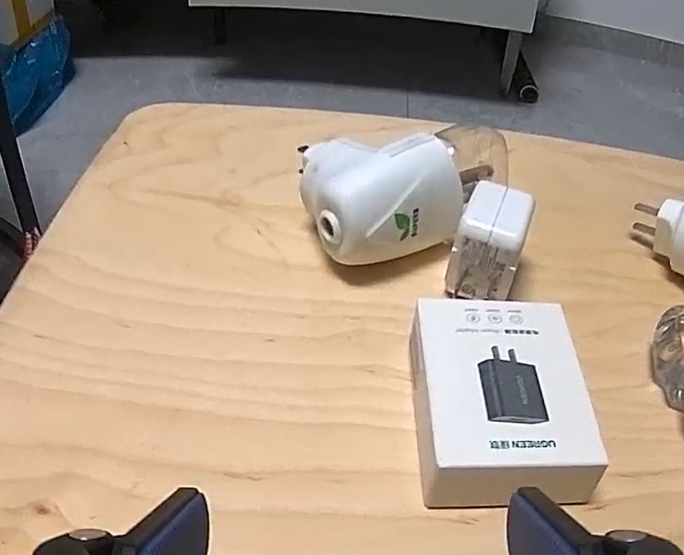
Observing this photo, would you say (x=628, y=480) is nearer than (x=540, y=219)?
Yes

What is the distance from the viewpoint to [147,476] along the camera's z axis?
0.207 meters

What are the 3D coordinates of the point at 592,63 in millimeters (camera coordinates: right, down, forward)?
(554, -489, 1421)

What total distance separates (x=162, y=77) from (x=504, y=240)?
1.108 m

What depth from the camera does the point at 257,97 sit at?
117.6 centimetres

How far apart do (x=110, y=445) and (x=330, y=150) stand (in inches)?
5.91

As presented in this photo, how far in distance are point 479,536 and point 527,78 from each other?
1.185m

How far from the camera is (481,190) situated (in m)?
0.273

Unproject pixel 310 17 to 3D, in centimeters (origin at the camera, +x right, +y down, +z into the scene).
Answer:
(-7.1, -57.9, 145.3)

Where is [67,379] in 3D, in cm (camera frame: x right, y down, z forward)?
(-10.1, 3.6, 23.6)

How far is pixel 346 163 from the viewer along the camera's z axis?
274 mm

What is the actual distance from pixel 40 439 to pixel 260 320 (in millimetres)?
95

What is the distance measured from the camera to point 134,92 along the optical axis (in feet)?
3.870

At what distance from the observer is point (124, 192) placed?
0.326 meters

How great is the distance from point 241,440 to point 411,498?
59 mm

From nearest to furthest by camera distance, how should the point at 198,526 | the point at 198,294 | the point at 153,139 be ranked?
the point at 198,526, the point at 198,294, the point at 153,139

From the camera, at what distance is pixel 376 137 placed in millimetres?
376

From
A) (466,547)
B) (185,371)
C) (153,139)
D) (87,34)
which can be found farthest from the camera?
(87,34)

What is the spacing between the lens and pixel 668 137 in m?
1.203

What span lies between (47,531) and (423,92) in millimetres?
1143

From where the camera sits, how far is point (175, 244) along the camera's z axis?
11.73 inches

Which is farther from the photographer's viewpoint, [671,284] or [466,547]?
[671,284]
